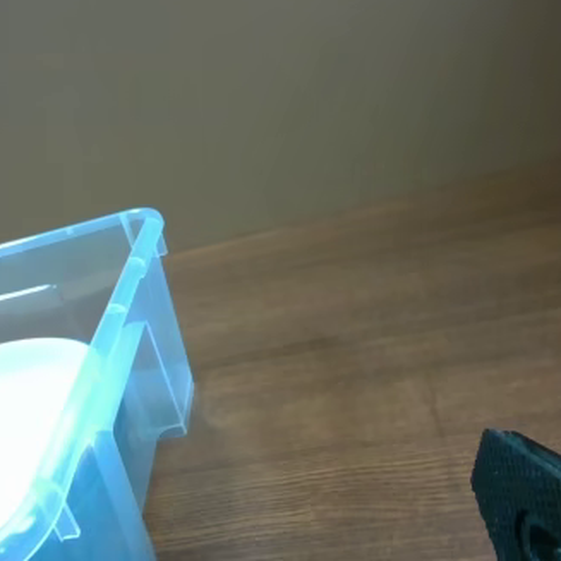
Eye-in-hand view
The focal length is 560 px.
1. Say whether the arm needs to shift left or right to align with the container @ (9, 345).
Left
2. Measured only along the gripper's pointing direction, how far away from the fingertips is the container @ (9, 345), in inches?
Around 10.3 in
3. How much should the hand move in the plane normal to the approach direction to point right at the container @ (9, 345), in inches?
Left 6.1 in, then down 6.2 in
